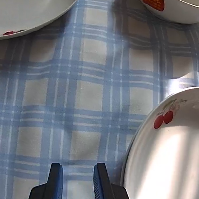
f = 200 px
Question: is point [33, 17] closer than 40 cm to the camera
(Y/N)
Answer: Y

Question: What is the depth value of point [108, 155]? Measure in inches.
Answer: Point [108, 155] sits about 7.7 in away.

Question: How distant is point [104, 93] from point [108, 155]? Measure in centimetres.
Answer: Somewhere around 6.4 cm.

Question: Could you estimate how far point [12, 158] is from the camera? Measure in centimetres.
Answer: Close to 18.0 cm.

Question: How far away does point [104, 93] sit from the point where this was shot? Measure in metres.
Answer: Around 0.210 m.

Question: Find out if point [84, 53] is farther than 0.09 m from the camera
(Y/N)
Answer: Y

